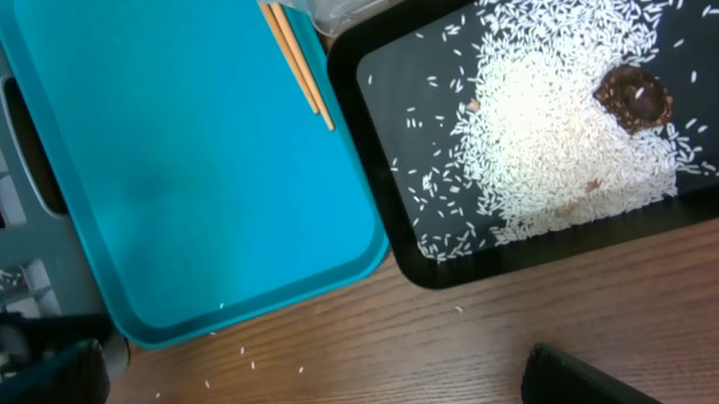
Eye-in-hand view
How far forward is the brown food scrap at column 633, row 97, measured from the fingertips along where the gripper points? Around 18.9 cm forward.
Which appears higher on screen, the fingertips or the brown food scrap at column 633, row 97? The brown food scrap at column 633, row 97 is higher in the shot.
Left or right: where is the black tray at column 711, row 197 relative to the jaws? Easy: right.
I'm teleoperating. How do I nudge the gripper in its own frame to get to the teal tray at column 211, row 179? Using the gripper's own axes, the move from the fingertips to the teal tray at column 211, row 179 is 9.3 cm left, 7.0 cm down and 29.2 cm forward.
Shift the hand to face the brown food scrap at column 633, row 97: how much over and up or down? Move 18.9 cm right and 2.3 cm up to align with the brown food scrap at column 633, row 97.
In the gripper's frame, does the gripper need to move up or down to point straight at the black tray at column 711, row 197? In the gripper's frame, the vertical direction toward the black tray at column 711, row 197 is down.
